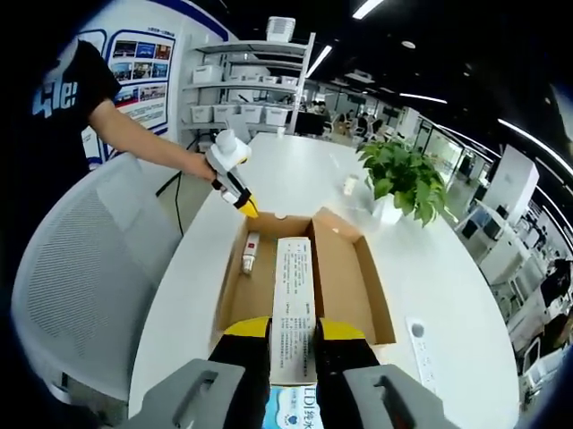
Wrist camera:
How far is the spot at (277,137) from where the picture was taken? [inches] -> 56.1 inches.
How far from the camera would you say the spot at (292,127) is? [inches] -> 77.1 inches.
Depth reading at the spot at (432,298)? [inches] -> 16.7 inches.
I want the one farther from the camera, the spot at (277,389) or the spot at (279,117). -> The spot at (279,117).
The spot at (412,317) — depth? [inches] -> 14.5 inches.
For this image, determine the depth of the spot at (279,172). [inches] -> 32.9 inches.
